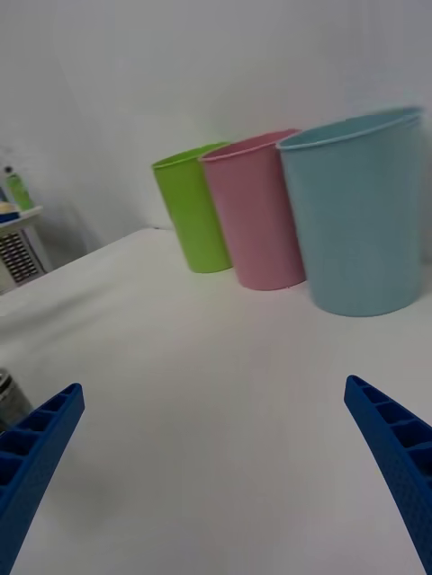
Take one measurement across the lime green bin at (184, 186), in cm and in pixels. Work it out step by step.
Real size ≈ 25.6 cm
Edges: (188, 151), (195, 271)
Apparent size = √((195 − 188)² + (271 − 151)²) = 120 px
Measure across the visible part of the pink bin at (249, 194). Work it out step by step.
Real size ≈ 26.7 cm
Edges: (248, 139), (289, 285)
Apparent size = √((289 − 248)² + (285 − 139)²) = 152 px
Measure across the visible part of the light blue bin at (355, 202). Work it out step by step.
Real size ≈ 26.2 cm
Edges: (347, 120), (391, 311)
Apparent size = √((391 − 347)² + (311 − 120)²) = 196 px
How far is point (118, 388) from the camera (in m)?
0.460
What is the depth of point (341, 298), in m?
0.454
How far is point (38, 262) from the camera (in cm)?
354.2
